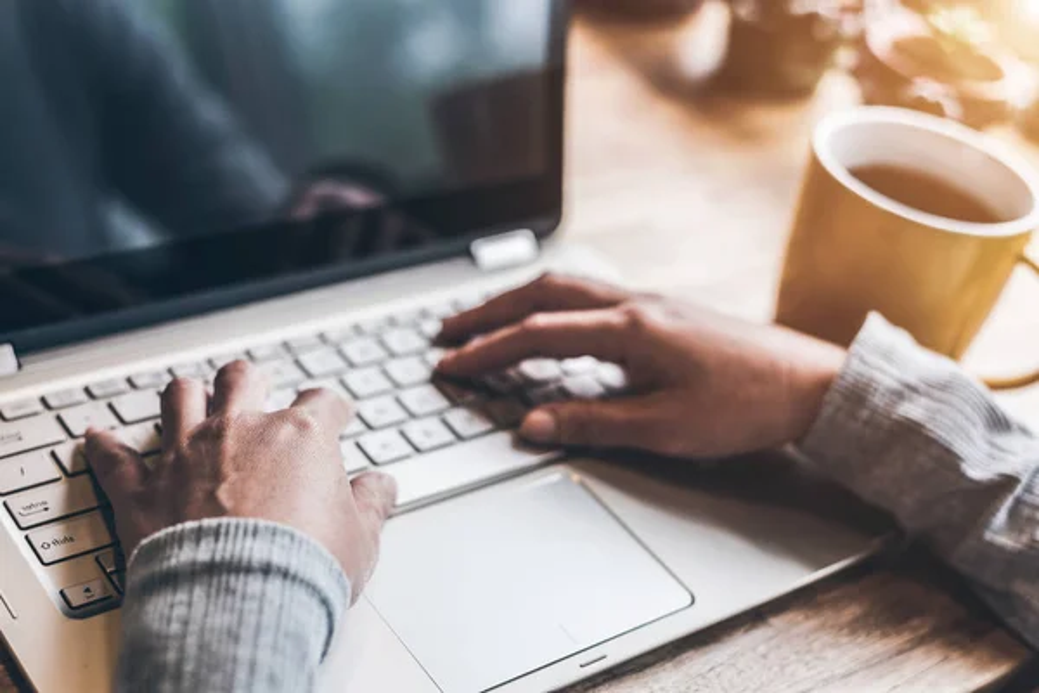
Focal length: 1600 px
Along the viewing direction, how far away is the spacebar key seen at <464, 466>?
702 mm

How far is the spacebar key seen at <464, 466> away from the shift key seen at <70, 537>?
169 mm

